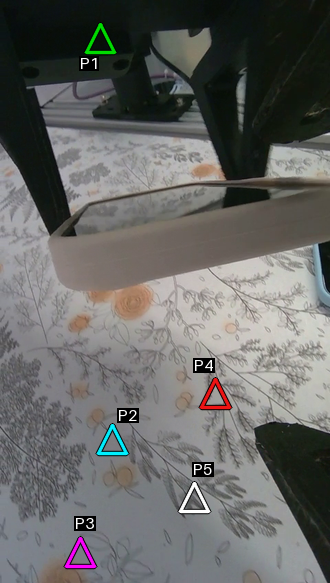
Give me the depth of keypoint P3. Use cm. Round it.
18 centimeters.
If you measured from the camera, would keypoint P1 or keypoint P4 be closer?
Keypoint P1.
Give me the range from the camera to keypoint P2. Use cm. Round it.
21 centimeters.
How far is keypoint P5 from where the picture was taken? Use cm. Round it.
18 centimeters.
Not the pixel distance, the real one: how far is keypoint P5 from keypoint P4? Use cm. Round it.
6 centimeters.
